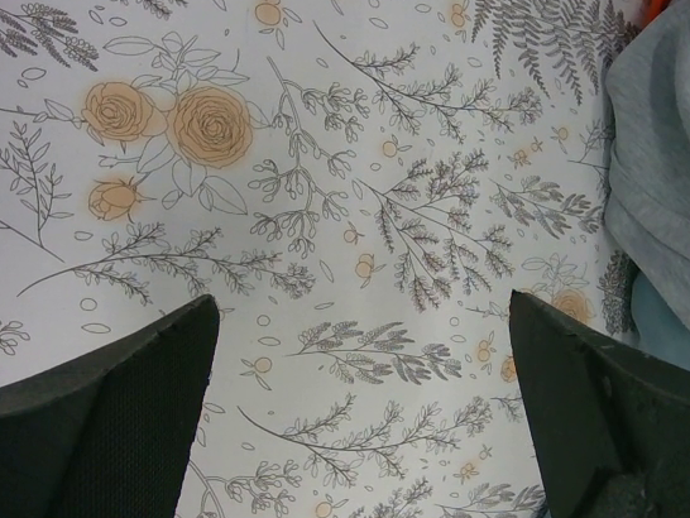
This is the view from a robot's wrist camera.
Where does the dark teal garment at (665, 339) sit, left or right, with respect to the gripper?
A: left
B: right
B
What's the along-axis gap between the gripper tips and the dark teal garment at (665, 339)?
A: 0.046 meters
B: 0.088 meters
C: 0.170 meters
B
